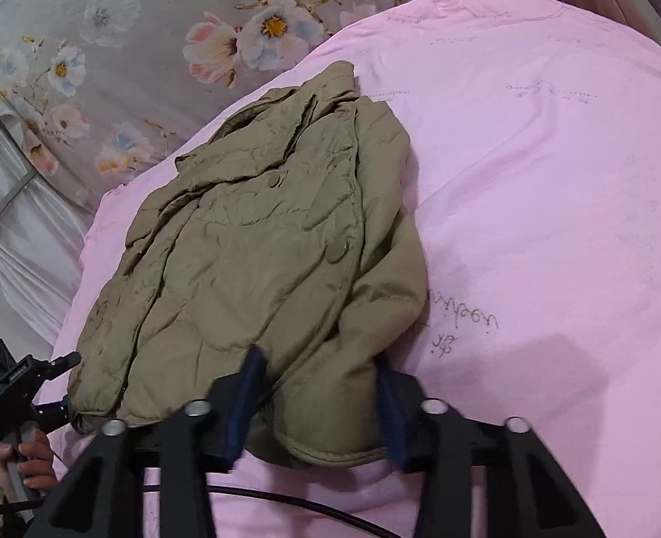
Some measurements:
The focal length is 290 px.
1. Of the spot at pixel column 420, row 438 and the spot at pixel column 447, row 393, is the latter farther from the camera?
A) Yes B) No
A
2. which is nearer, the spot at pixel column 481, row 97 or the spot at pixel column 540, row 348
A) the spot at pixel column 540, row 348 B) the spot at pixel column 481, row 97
A
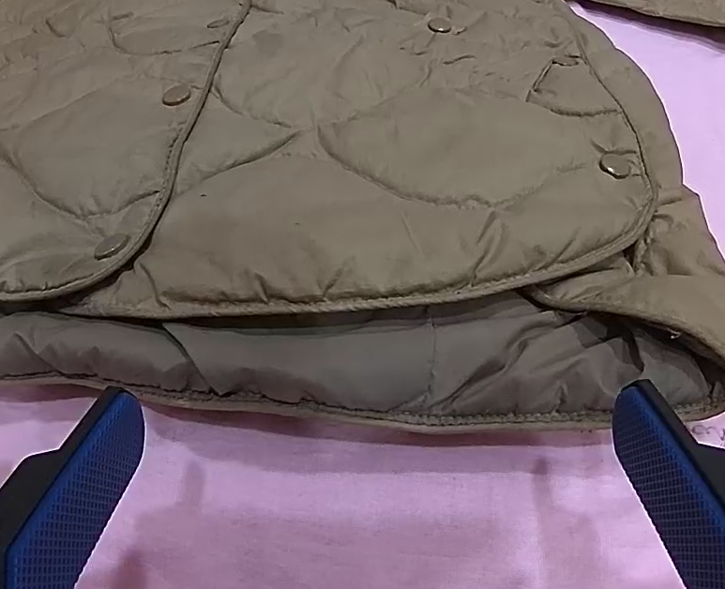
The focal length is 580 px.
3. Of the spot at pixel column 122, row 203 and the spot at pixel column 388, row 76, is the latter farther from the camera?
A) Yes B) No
A
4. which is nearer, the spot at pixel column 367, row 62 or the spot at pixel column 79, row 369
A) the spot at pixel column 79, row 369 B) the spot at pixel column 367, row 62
A
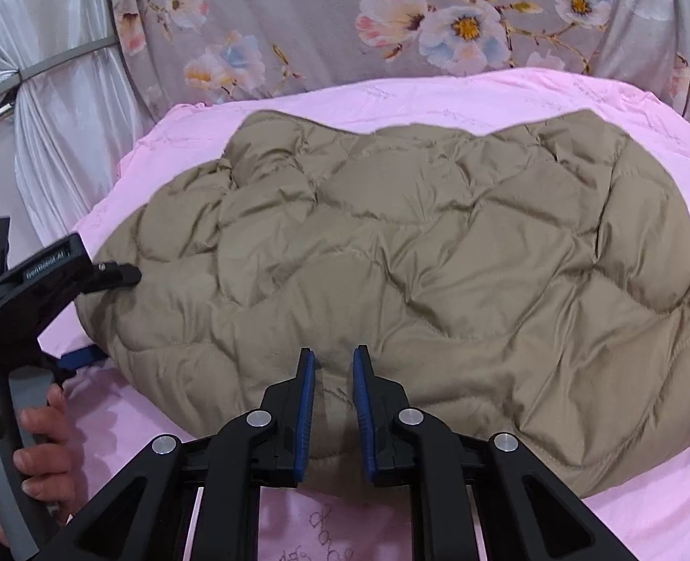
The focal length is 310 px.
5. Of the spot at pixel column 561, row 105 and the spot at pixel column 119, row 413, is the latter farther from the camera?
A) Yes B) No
B
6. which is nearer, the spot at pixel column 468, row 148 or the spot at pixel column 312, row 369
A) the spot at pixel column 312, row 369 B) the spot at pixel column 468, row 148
A
